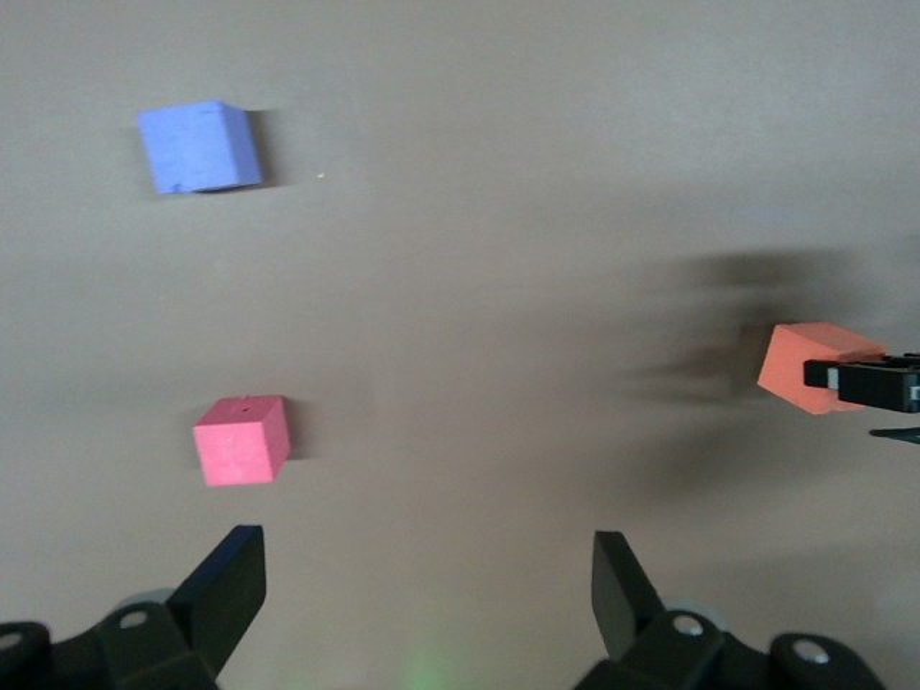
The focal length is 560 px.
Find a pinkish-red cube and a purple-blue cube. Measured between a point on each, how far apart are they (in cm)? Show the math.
Pinkish-red cube: at (242, 440), depth: about 47.8 cm
Purple-blue cube: at (201, 145), depth: about 40.6 cm
Difference across the image: about 22.8 cm
Depth difference = 47.8 - 40.6 = 7.2 cm
Distance = sqrt(difference across the image^2 + depth difference^2) = sqrt(22.8^2 + 7.2^2) = 23.9 cm
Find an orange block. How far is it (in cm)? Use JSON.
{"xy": [789, 360], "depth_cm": 47.5}
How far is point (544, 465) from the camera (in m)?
0.563
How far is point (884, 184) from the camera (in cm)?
49.0
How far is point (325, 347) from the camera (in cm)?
51.7
